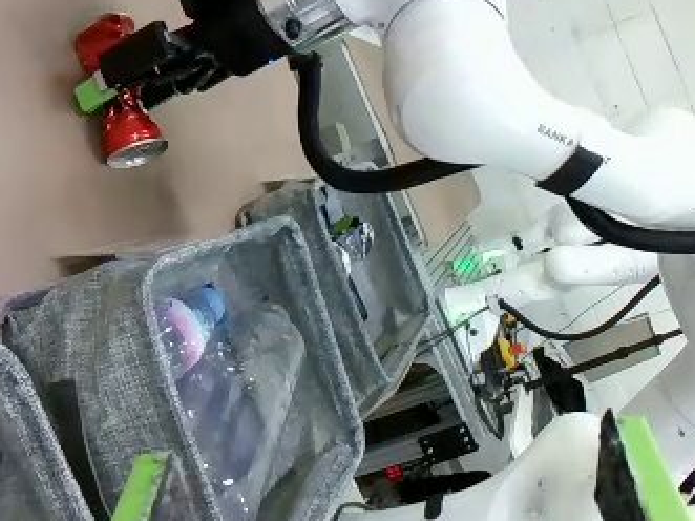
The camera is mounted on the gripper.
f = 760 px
The distance from the camera to the spot at pixel (173, 76) is 22.3 in.
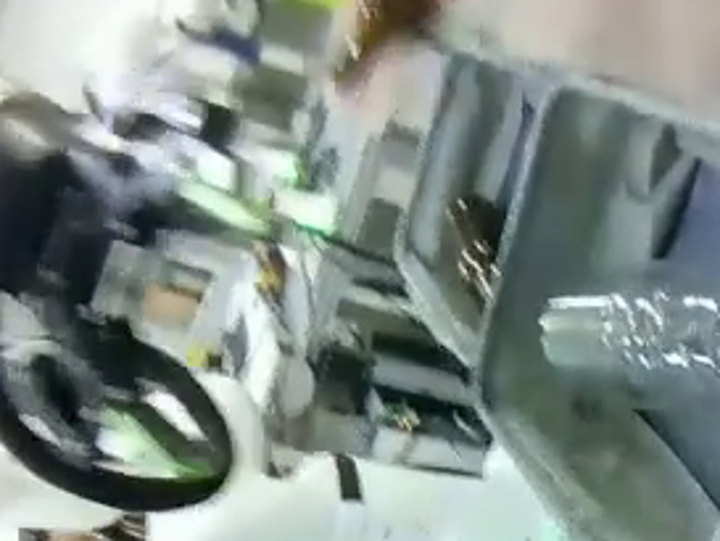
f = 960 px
The distance from the camera to the spot at pixel (383, 315) is 105.3 in.
